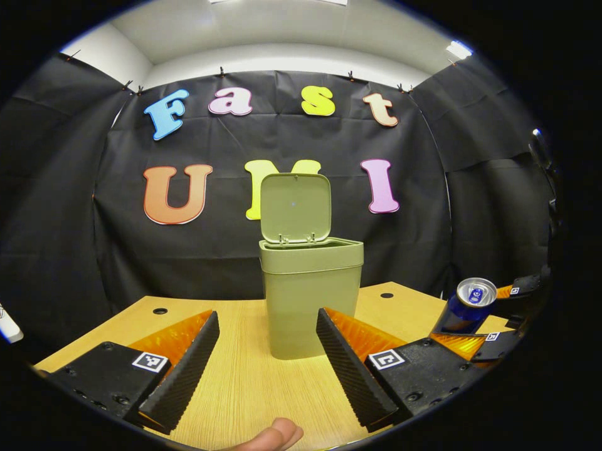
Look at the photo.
The 3D distance between point (162, 237) and point (365, 232) comes to 0.813 metres.
In camera coordinates, point (162, 237) has a depth of 0.617 metres.
The distance between the lens and point (365, 232) is 0.827 metres.
